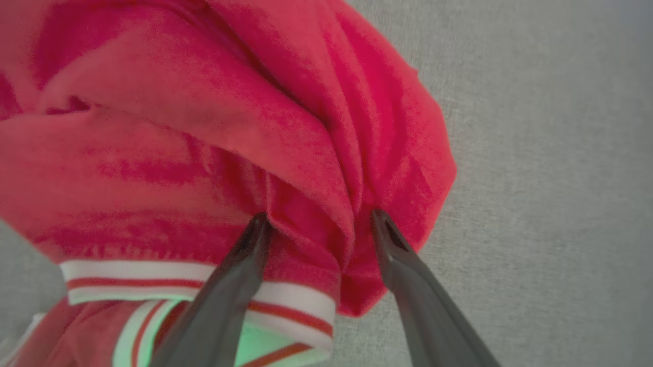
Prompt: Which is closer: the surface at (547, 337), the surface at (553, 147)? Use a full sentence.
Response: Of the surface at (547, 337) and the surface at (553, 147), nearest the camera position is the surface at (547, 337).

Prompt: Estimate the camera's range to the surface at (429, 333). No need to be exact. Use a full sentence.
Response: Looking through the camera, the surface at (429, 333) is about 59 mm away.

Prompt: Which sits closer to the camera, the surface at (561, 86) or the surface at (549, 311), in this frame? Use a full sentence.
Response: Between the surface at (561, 86) and the surface at (549, 311), the lens is nearest to the surface at (549, 311).

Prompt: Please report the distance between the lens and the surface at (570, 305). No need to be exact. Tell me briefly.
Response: The camera depth at the surface at (570, 305) is 164 mm.

